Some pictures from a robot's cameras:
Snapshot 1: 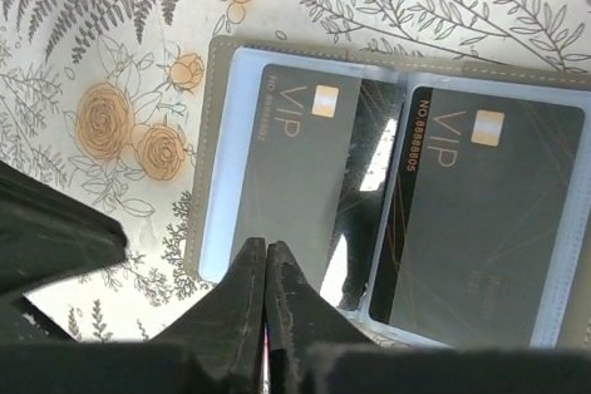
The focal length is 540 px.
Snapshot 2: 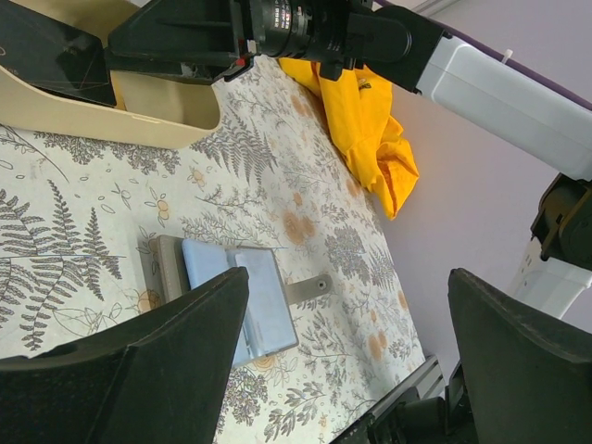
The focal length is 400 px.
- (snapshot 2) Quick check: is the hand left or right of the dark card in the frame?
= right
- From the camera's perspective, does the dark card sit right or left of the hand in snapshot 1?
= right
